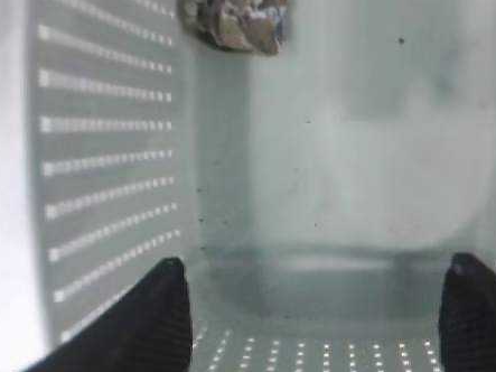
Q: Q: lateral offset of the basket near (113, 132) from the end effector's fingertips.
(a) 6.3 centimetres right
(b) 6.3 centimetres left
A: b
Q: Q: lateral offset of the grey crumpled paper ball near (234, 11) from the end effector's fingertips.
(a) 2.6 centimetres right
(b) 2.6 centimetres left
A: b
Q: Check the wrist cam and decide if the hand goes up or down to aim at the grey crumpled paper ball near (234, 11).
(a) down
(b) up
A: b
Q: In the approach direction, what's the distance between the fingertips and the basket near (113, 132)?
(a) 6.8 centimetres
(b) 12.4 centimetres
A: a
